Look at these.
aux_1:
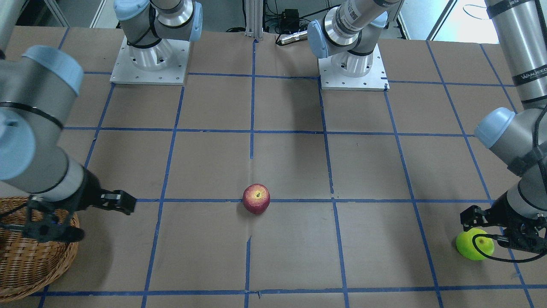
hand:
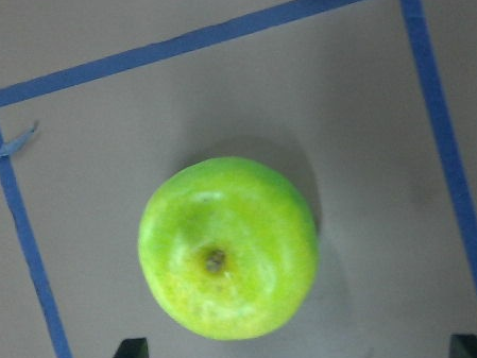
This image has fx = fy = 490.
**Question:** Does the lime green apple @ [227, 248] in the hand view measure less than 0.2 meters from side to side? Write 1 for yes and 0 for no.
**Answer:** 1

